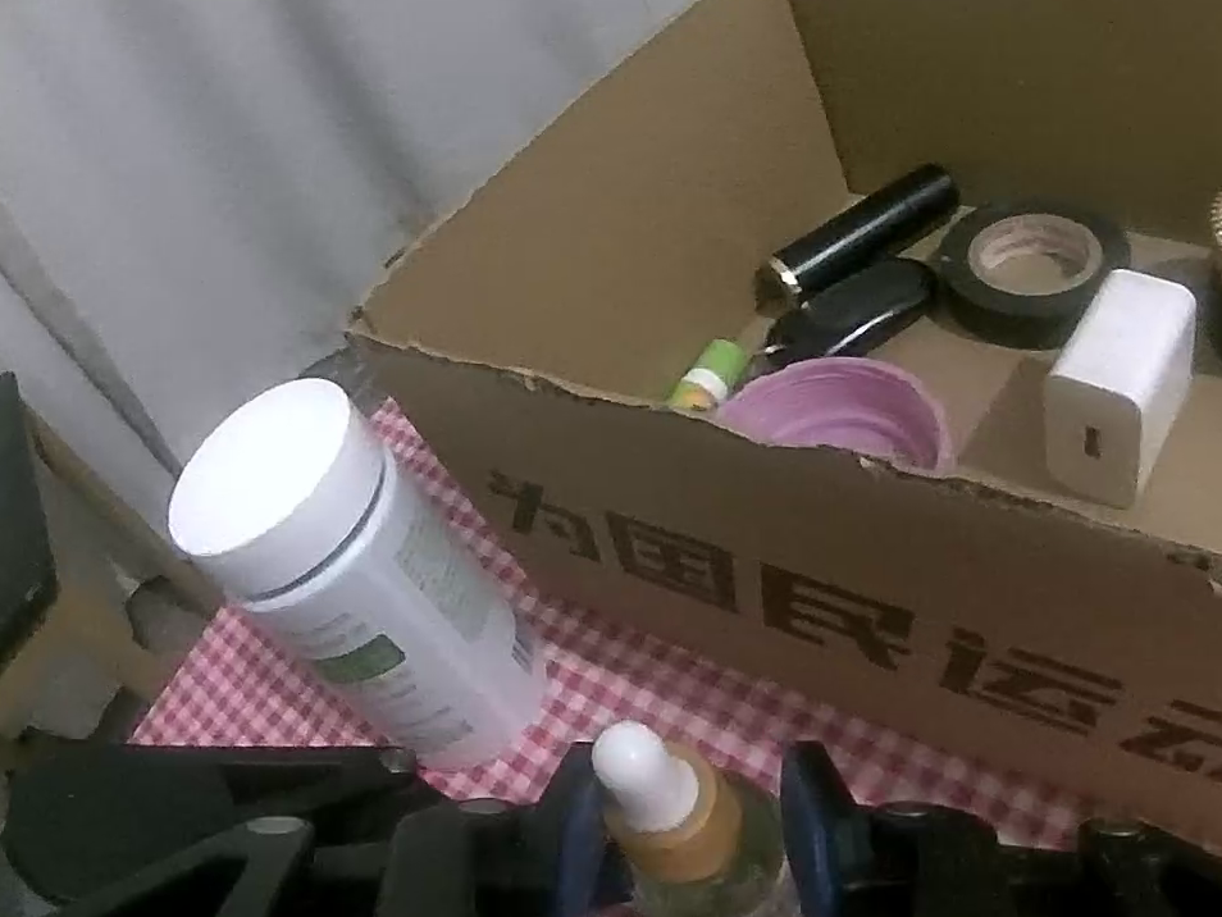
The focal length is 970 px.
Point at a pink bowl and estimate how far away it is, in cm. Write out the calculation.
Location: (835, 419)
Endpoints: (742, 387), (944, 424)
Size in the image = √((944 − 742)² + (424 − 387)²) = 205 px
Physical size ≈ 6.1 cm
Distance = focal length × physical size / size in the image = 970 × 6.1 / 205 = 28.9 cm
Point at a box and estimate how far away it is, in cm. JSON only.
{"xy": [960, 635], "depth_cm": 16.6}
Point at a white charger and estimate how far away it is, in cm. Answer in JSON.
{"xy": [1122, 389], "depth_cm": 21.9}
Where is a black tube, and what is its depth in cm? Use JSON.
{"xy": [866, 232], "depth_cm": 32.2}
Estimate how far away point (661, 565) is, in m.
0.215
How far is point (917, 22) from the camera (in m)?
0.289
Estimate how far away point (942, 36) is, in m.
0.288
